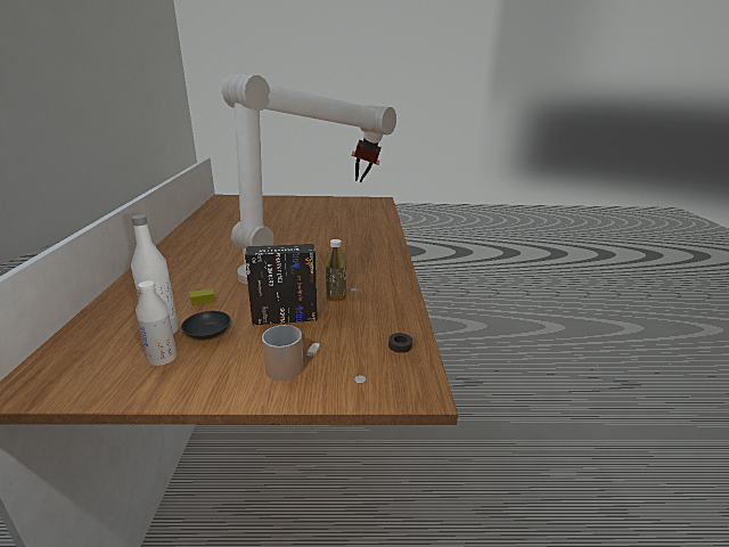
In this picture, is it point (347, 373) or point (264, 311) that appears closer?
point (347, 373)

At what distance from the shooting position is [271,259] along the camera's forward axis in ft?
3.418

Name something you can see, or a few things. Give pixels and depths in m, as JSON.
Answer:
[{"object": "bowl", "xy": [206, 325], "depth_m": 1.100}, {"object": "box", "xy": [281, 283], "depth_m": 1.074}, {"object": "bottle", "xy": [335, 272], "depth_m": 1.196}]

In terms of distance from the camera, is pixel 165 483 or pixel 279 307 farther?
pixel 165 483

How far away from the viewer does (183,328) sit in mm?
1047

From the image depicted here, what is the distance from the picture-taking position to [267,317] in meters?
1.109

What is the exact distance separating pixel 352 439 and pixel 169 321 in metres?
1.273

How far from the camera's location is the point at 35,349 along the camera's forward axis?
0.996 meters

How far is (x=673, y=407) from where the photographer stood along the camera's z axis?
7.214 ft

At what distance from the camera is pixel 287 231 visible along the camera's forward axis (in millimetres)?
1759

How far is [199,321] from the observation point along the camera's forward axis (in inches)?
43.32

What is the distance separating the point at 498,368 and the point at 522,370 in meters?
0.135

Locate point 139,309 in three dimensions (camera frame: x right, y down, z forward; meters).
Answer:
(-0.478, 0.076, 0.900)

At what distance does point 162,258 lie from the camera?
1004mm

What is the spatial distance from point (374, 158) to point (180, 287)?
0.791 m

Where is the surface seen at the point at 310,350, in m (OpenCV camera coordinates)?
(-0.128, 0.181, 1.001)

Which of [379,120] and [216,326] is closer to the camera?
[216,326]

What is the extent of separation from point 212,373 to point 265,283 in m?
0.252
